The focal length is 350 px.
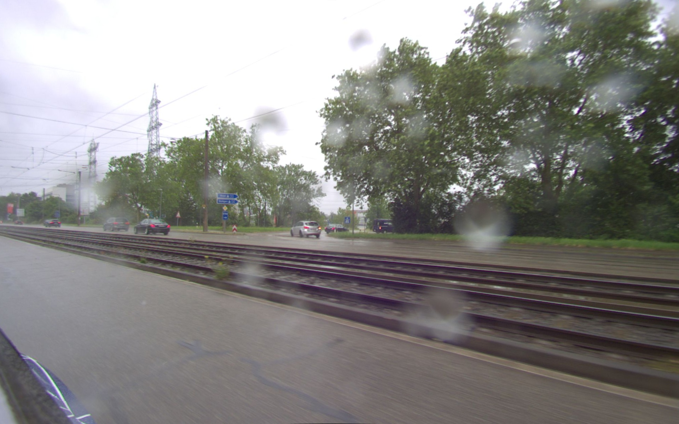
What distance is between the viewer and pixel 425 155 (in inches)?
950

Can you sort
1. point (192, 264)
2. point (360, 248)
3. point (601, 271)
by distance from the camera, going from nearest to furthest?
1. point (601, 271)
2. point (192, 264)
3. point (360, 248)

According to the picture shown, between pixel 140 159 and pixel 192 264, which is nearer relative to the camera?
pixel 192 264

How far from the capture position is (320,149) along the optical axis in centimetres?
3329

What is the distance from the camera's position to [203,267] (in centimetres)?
1136

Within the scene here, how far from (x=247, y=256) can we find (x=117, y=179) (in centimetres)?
6124

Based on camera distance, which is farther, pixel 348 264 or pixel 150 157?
pixel 150 157

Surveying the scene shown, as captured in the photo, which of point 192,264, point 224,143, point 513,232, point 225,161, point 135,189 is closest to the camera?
point 192,264

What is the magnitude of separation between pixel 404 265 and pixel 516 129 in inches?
607

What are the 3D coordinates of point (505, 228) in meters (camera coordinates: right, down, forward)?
(13.25, 1.34, 27.32)

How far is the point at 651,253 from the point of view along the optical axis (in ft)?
53.4

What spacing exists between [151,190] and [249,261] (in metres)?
59.0

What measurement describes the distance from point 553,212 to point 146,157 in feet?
217

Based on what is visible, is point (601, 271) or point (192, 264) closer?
point (601, 271)

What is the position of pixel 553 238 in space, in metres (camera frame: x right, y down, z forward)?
(15.56, 1.93, 25.07)

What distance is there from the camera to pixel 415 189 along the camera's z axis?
33120 millimetres

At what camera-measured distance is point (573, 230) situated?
78.4 ft

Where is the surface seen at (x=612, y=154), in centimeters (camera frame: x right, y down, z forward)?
(1564, -310, 1983)

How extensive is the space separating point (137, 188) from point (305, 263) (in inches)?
2341

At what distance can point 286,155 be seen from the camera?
5032 cm

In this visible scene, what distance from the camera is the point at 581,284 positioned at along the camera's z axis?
7.72 m

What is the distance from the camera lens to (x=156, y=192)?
63.8m

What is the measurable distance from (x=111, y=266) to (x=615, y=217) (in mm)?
27831
